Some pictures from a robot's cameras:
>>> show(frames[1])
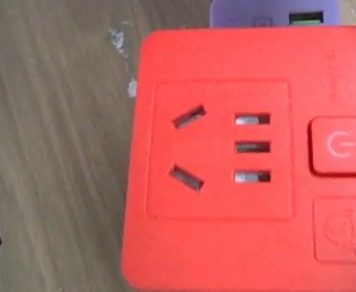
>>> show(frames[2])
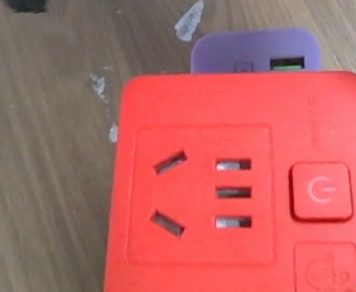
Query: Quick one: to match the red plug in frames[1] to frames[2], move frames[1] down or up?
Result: down
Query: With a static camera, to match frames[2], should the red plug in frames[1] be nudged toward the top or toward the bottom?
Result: toward the bottom
